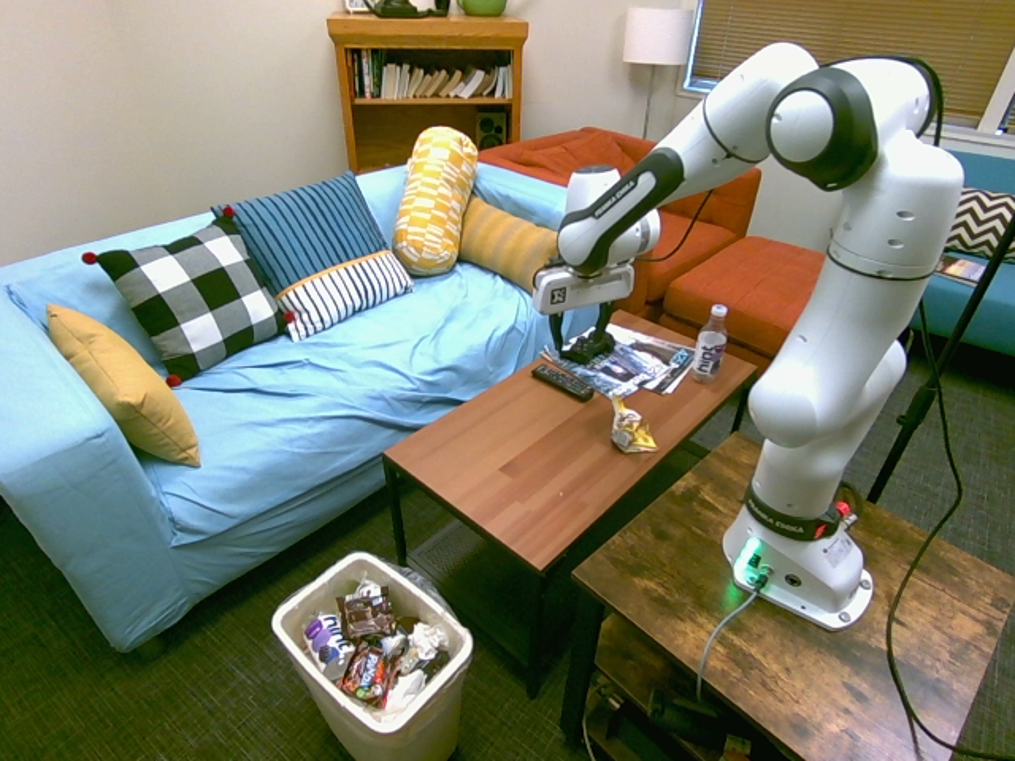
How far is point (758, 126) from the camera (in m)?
0.738
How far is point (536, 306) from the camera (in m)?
1.142
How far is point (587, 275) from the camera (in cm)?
98.5
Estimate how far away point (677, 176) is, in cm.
81.8
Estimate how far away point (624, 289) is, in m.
1.191
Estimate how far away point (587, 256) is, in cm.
94.9
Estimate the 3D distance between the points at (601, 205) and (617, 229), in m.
0.041
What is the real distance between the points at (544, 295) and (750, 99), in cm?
48.4
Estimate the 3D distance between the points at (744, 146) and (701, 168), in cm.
5.9
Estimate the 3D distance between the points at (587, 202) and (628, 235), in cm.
10.7
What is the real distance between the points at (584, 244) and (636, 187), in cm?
12.3
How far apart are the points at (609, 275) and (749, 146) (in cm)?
42.1
